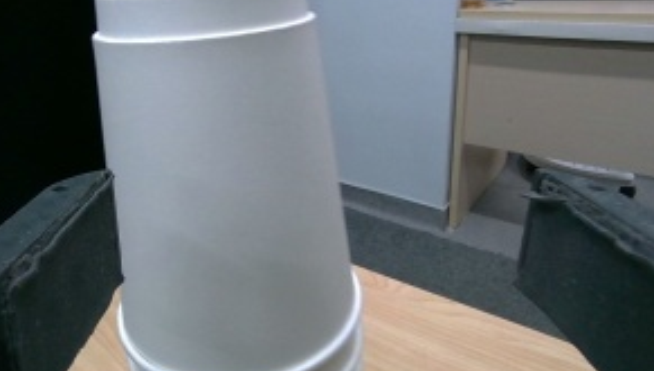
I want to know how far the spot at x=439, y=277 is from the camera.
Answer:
152.7 centimetres
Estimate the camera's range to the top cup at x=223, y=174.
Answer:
12.7 centimetres
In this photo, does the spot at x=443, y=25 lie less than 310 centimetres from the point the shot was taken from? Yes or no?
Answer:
yes
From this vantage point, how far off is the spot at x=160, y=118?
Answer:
12.2 centimetres
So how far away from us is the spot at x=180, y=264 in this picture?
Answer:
13.6 centimetres
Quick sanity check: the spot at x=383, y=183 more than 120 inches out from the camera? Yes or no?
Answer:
no
